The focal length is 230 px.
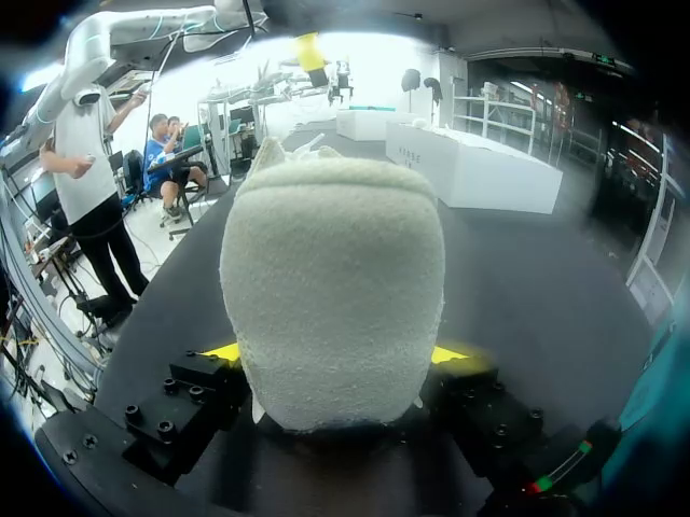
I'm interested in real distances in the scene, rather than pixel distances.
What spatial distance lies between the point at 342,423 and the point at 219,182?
1.958 metres

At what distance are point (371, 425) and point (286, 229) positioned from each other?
0.076 meters

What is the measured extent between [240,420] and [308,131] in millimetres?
1550

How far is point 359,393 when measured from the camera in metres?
0.063

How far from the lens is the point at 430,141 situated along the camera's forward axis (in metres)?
0.324

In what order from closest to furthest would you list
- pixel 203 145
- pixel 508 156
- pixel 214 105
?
pixel 508 156
pixel 214 105
pixel 203 145

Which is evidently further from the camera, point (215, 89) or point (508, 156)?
point (215, 89)

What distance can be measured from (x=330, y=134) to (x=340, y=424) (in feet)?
4.324

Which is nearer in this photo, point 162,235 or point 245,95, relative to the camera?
point 245,95

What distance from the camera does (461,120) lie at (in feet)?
11.787

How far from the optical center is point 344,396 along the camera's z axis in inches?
2.49

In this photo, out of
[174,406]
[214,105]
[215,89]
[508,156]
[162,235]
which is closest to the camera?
[174,406]

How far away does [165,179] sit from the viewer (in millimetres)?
1737

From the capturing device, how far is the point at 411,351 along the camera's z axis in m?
0.063

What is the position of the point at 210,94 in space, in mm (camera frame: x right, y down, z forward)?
(-983, -1282, 1203)

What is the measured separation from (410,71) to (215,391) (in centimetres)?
487.3

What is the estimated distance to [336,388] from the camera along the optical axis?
6.2 cm

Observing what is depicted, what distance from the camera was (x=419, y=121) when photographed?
474 mm

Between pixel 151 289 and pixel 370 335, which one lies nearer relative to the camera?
pixel 370 335

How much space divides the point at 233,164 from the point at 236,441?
7.790ft

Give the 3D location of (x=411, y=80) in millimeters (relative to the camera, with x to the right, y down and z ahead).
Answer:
(1374, -3364, 3109)

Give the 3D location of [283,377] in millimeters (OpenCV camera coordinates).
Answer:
(-17, 37, 63)

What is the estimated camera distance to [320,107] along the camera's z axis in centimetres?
333.6
